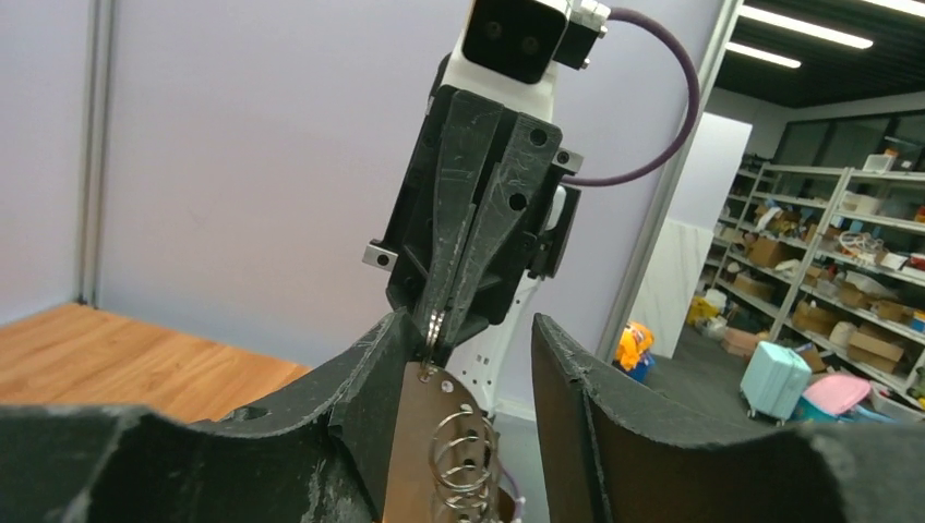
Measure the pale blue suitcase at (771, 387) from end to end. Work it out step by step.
Real size ~ 50.1 cm
Opposite edges: (760, 412), (789, 349)
Size in pixels = sqrt((789 - 760)**2 + (412 - 349)**2) = 69 px
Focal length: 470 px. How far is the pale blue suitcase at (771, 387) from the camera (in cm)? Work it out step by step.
Depth = focal length * real size / size in pixels = 470 * 50.1 / 69 = 341.3 cm
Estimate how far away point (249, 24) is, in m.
0.809
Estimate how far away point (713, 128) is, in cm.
368.5
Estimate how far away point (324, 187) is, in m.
0.872
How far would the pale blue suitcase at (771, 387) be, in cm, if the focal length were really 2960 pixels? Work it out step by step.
Depth = focal length * real size / size in pixels = 2960 * 50.1 / 69 = 2149.2 cm
